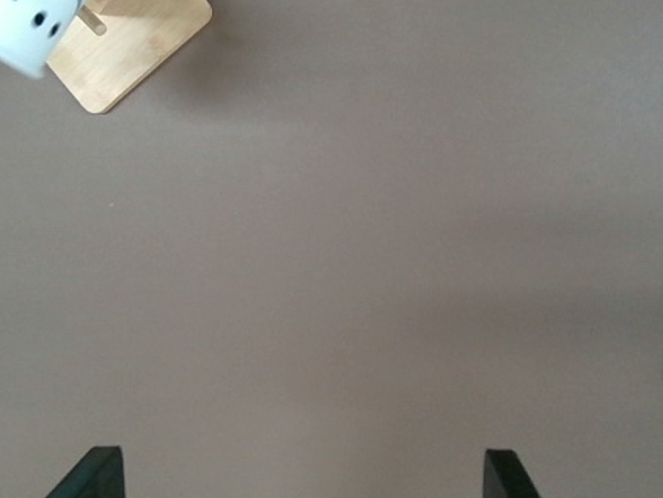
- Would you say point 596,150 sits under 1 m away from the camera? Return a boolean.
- True
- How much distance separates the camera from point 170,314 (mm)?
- It's 646 mm away.
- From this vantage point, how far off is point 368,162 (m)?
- Looks like 0.609 m.
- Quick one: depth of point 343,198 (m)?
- 0.617 m or so.
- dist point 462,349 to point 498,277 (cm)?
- 8.5 cm or so.
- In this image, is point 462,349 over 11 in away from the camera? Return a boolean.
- True
